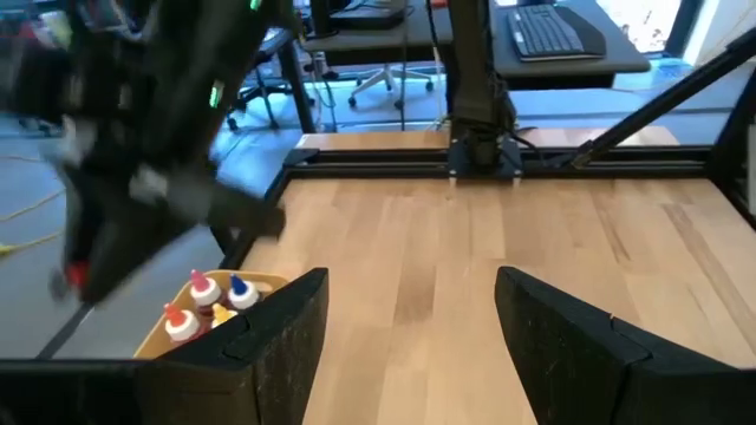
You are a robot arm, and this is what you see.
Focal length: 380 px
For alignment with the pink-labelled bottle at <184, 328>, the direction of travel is left.
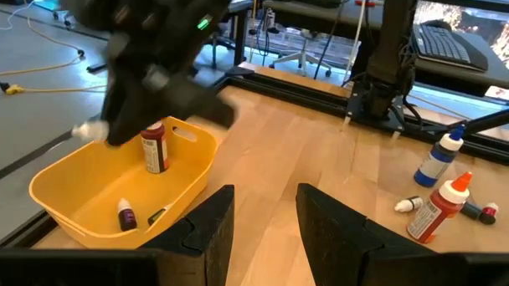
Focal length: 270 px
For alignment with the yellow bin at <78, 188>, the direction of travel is left.
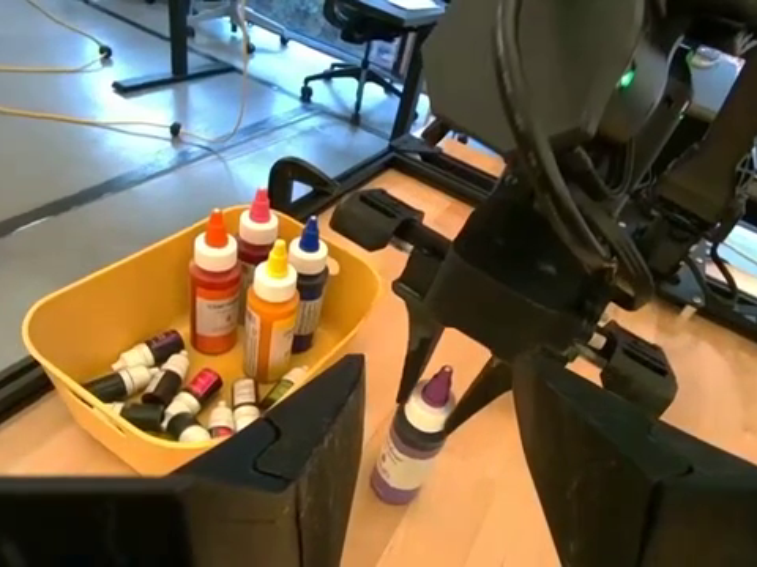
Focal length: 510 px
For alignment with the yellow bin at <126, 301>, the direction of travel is left.
